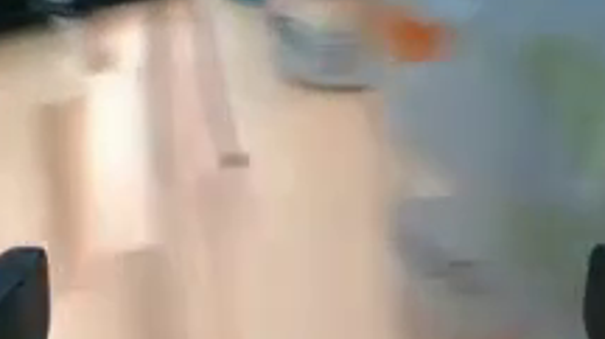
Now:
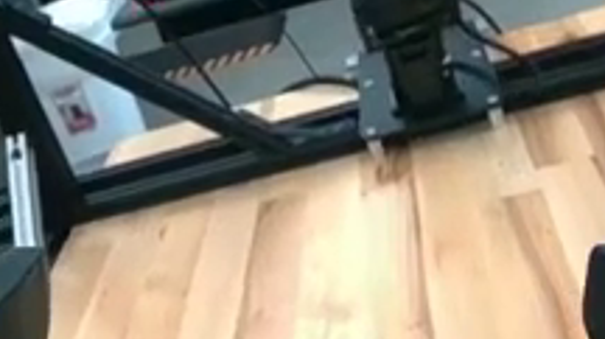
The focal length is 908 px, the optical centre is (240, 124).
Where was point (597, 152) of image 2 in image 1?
[148, 62]
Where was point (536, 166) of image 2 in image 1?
[91, 72]
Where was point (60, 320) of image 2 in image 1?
out of view
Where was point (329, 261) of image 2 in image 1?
out of view
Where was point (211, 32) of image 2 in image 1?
out of view
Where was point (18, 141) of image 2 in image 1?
out of view
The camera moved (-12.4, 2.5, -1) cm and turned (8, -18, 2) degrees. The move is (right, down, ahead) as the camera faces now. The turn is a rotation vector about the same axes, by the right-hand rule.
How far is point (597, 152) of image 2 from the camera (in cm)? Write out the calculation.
Same point in image 1: (148, 62)
Lens distortion: small
Corrected for the turn = (148, 62) rotated by (-8, 18, -2) degrees = (437, 188)
Shift in x = 437 − 597 = -160 px
Pixels from centre = 437 − 240 = 197 px
Depth = (focal length × move right − pixels from centre × move ahead) ÷ shift = (908 × (-12.4) − 197 × (-1)) ÷ (-160) = (-11259.2 − (-197)) ÷ (-160) = -11062.2 ÷ (-160) = 69.1 cm
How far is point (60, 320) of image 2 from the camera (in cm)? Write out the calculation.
Same point in image 1: out of view, so can't triangulate
Depth by eye ≈ 74.3 cm
